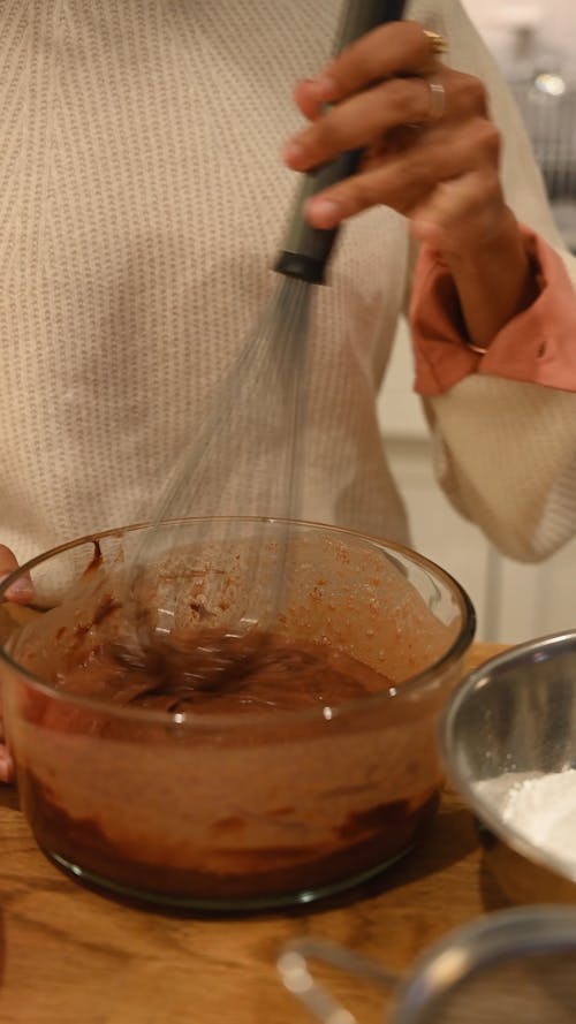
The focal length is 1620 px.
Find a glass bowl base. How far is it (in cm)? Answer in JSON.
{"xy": [227, 901], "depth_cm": 69.7}
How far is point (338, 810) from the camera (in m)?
0.685
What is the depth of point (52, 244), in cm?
100.1
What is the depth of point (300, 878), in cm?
69.6
